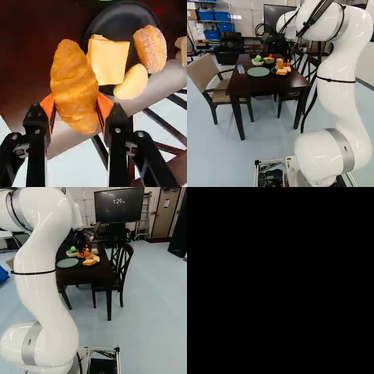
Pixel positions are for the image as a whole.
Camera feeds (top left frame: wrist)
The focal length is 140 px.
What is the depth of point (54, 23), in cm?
31.2
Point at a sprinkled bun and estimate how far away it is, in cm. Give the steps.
Position in the image: (151, 49)
Edge pixels: (144, 27), (159, 70)
Size in pixels = sqrt((159 - 144)**2 + (70 - 27)**2) = 46 px
Actual size ~ 12.2 cm
Depth = focal length * actual size / size in pixels = 140 * 12.2 / 46 = 37.1 cm
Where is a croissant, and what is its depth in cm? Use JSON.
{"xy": [74, 86], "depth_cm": 16.4}
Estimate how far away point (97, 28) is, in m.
0.342
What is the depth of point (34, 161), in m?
0.102
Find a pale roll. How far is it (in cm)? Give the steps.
Position in the image: (131, 82)
Edge pixels: (120, 99), (145, 68)
Size in pixels = sqrt((145 - 120)**2 + (99 - 68)**2) = 40 px
Actual size ~ 10.8 cm
Depth = focal length * actual size / size in pixels = 140 * 10.8 / 40 = 37.8 cm
